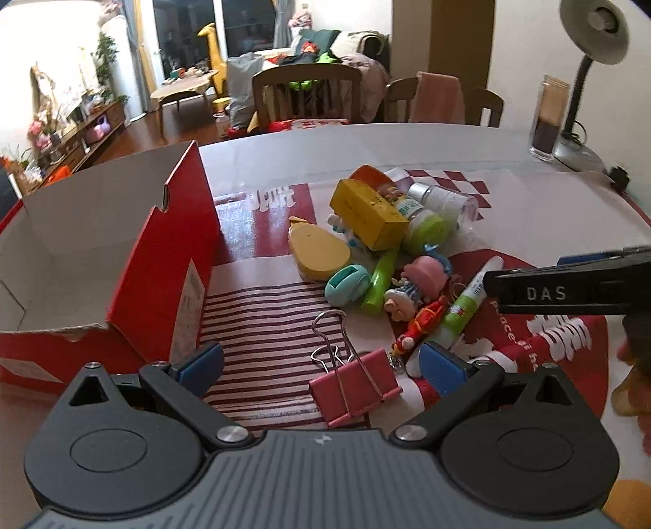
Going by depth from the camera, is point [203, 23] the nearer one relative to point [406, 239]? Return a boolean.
false

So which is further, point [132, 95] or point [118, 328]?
point [132, 95]

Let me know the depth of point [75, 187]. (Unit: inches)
10.0 inches

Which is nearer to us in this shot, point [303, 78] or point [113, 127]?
point [303, 78]

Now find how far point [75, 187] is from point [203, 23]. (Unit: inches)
185.5 inches

